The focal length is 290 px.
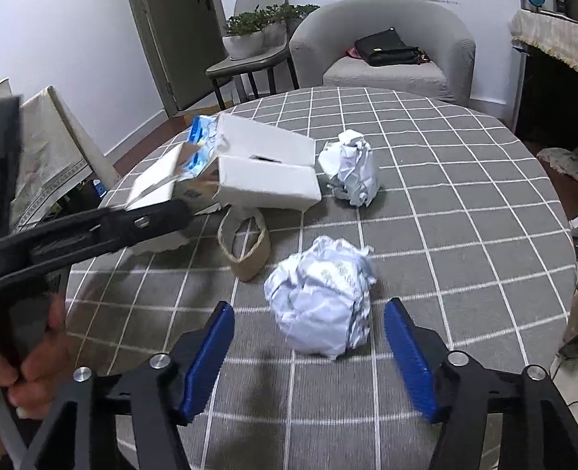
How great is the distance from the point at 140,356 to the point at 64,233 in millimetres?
97

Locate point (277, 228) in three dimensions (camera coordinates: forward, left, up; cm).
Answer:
(21.0, 0.9, 0.5)

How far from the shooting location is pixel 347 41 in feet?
3.81

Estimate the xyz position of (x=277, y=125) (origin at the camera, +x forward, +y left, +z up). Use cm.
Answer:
(34.0, 1.6, 13.6)

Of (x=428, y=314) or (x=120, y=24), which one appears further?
(x=120, y=24)

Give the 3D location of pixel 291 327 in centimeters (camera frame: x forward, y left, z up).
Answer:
(12.9, -0.1, -4.3)

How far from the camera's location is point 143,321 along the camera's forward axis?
173mm

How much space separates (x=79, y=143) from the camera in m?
0.59

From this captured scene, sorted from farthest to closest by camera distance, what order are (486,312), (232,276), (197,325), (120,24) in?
1. (120,24)
2. (232,276)
3. (197,325)
4. (486,312)

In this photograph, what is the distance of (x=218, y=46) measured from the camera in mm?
2453

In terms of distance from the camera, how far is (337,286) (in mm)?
124

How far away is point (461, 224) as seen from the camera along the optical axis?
0.17 m

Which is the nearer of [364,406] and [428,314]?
[364,406]

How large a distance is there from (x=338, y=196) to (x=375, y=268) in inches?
2.64

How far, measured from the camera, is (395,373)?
12.1cm

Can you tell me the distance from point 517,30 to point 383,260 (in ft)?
5.37

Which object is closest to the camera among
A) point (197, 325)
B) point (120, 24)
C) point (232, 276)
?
point (197, 325)

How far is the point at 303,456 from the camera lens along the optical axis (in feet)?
0.33

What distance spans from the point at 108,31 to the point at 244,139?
7.818 ft

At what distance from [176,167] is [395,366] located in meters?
0.17

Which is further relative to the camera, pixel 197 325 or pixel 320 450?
pixel 197 325

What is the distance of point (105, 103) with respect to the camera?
1.68 meters

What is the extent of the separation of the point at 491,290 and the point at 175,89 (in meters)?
2.73
